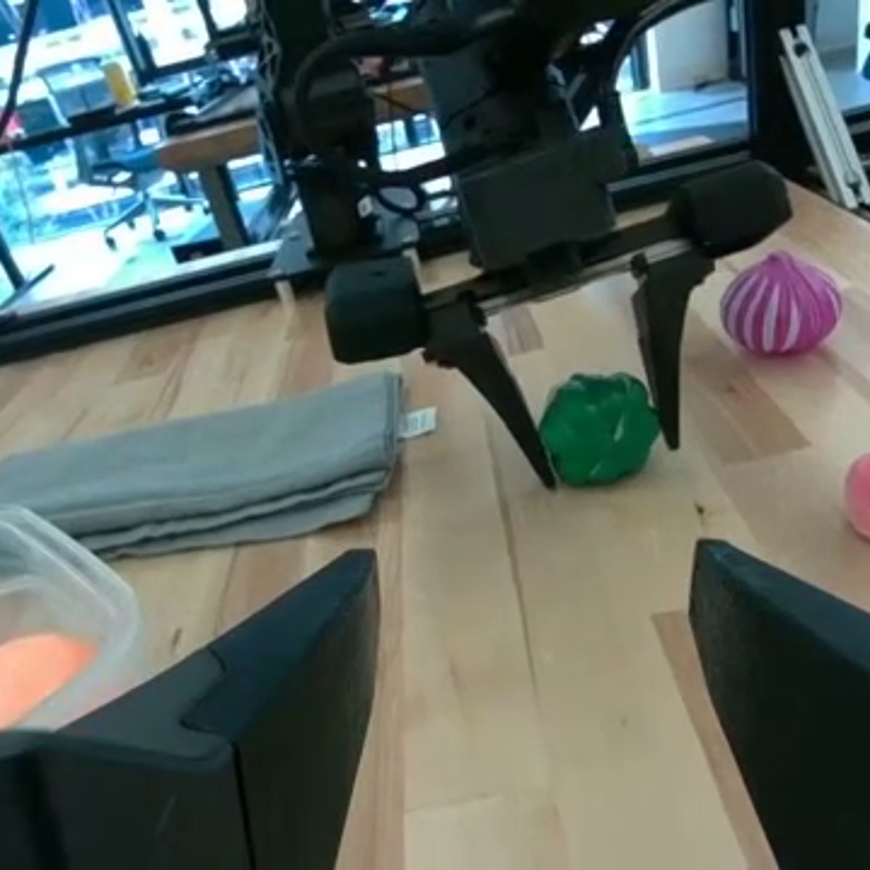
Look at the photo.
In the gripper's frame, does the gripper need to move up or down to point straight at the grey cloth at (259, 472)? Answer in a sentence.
In the gripper's frame, pointing straight at the grey cloth at (259, 472) requires the gripper to move down.
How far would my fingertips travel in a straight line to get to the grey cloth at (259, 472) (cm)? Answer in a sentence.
Right now, the grey cloth is 30.2 centimeters from the gripper tips.
